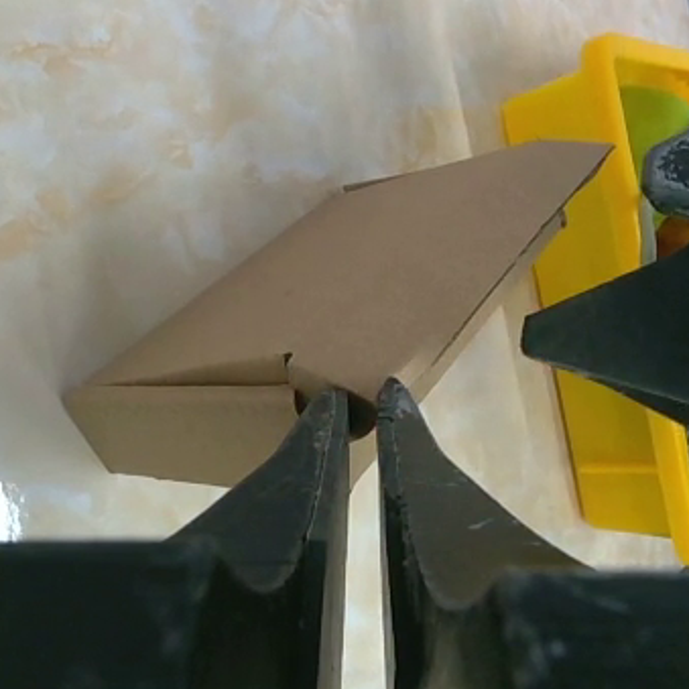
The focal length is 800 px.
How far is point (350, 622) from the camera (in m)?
0.271
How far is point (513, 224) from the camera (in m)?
0.192
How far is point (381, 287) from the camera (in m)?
0.180
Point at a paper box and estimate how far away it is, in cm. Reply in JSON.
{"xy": [379, 283], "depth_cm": 18.3}
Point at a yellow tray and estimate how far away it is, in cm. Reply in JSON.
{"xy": [633, 466], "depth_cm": 38.1}
